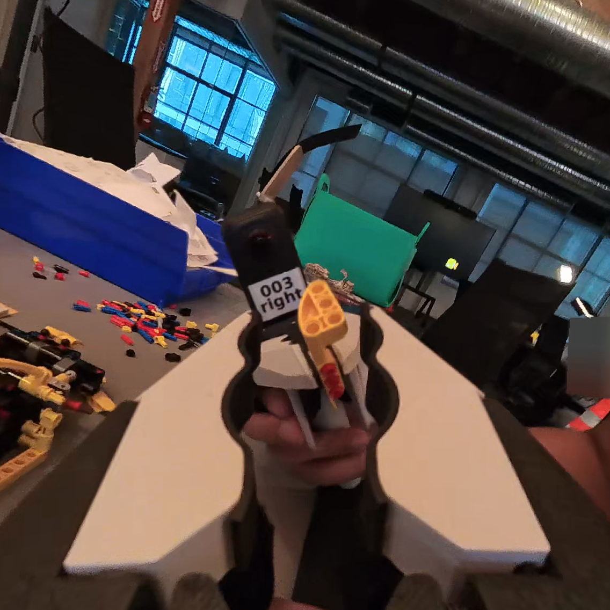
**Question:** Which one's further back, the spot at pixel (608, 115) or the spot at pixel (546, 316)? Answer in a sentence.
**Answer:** As for the spot at pixel (608, 115) and the spot at pixel (546, 316), the farther away is the spot at pixel (608, 115).

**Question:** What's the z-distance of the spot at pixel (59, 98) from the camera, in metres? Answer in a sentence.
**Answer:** The depth at the spot at pixel (59, 98) is 1.29 m.

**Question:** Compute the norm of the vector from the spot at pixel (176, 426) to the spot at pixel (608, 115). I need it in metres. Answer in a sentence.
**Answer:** The spot at pixel (176, 426) and the spot at pixel (608, 115) sit about 5.61 m from each other.

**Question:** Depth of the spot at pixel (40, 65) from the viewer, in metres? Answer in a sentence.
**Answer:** Judging by eye, the spot at pixel (40, 65) is 4.45 m from the camera.

